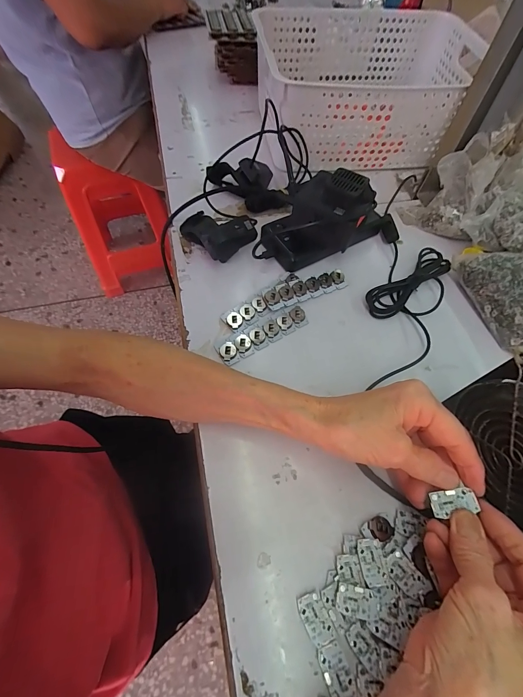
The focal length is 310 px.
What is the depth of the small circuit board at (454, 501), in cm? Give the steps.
Edge pixels: (430, 508), (477, 499)
Real size ~ 3.4 cm
Size in the image = sqrt((477 - 430)**2 + (508 - 499)**2) = 48 px
Depth = focal length * real size / size in the image = 310 * 3.4 / 48 = 22.0 cm
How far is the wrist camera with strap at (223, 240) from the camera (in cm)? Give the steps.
Edge pixels: (179, 230), (256, 238)
Real size ~ 9.6 cm
Size in the image = sqrt((256 - 179)**2 + (238 - 230)**2) = 77 px
Depth = focal length * real size / size in the image = 310 * 9.6 / 77 = 38.6 cm
